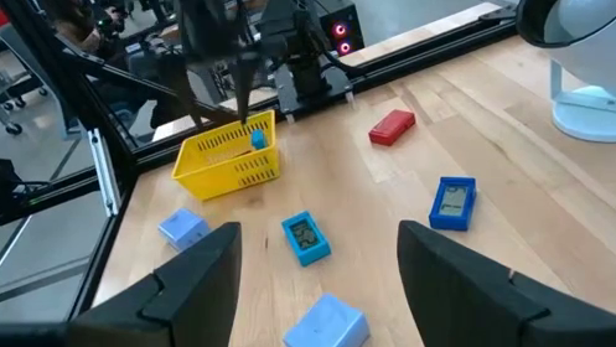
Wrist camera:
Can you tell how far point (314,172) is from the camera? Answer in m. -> 0.549 meters, roughly.
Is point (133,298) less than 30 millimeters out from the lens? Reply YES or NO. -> NO
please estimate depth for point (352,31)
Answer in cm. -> It's 254.8 centimeters away.
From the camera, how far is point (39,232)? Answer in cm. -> The camera is 241.0 centimeters from point (39,232).
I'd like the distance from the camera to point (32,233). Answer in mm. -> Its depth is about 2418 millimeters.
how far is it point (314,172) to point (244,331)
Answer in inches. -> They're about 9.4 inches apart.
